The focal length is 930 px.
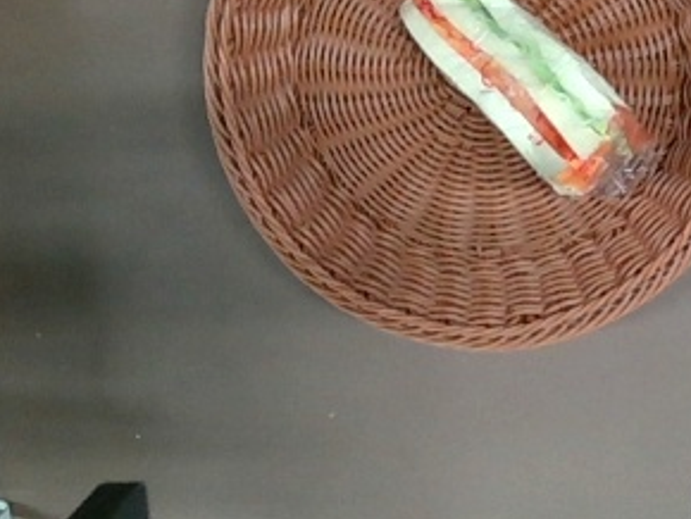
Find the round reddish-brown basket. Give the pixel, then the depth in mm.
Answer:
[301, 191], 541 mm

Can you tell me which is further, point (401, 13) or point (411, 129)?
point (411, 129)

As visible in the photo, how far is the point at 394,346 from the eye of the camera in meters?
0.59

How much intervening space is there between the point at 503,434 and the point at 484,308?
11.1cm

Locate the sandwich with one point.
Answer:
(525, 79)

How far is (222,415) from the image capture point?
25.05 inches

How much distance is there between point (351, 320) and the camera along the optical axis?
592 mm

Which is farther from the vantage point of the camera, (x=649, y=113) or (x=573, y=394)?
(x=573, y=394)

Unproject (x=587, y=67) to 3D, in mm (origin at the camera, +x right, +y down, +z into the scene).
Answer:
(114, -91, 422)

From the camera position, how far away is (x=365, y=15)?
20.21 inches

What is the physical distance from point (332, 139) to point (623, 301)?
0.626ft

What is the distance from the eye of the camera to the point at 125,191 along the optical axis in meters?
0.60

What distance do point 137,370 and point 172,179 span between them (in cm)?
13.5

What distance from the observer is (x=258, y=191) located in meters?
0.52

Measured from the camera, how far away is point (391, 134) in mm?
534

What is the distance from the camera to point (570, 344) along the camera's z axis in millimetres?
562

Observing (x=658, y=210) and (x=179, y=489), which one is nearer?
(x=658, y=210)

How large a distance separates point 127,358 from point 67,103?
0.17 meters

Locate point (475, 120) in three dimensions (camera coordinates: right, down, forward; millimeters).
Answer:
(74, -79, 516)
